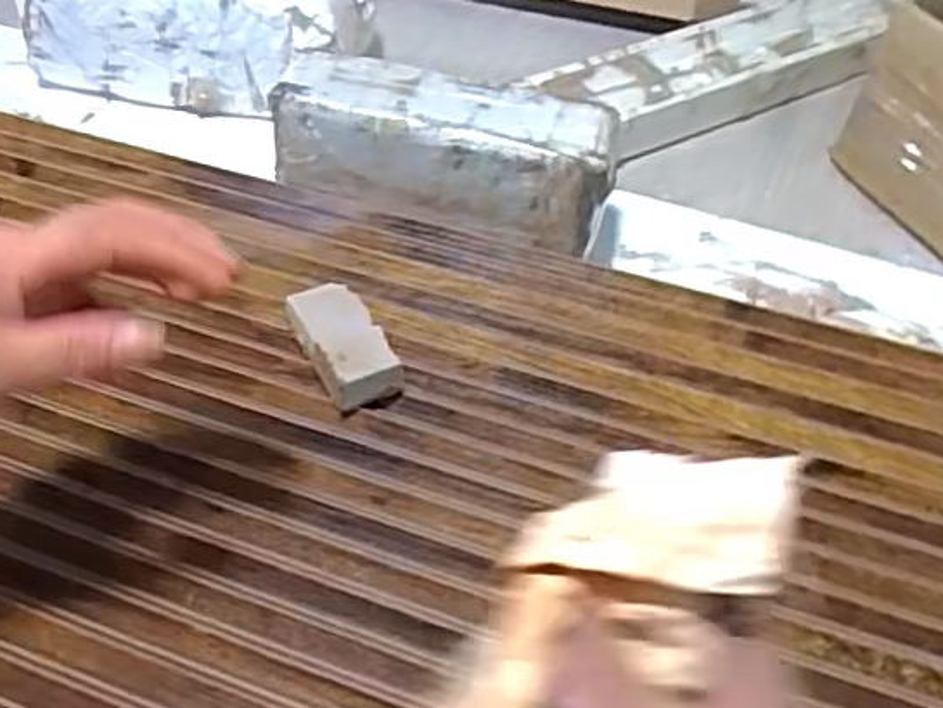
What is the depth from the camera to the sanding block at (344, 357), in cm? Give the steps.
Opposite edges: (310, 288), (382, 407)
Real span across the view ≈ 7.2 cm
Span in the image = sqrt((382 - 310)^2 + (407 - 288)^2) = 139 px
Focal length ≈ 1000 px
Depth = focal length * real span / span in the image = 1000 * 7.2 / 139 = 51.8 cm
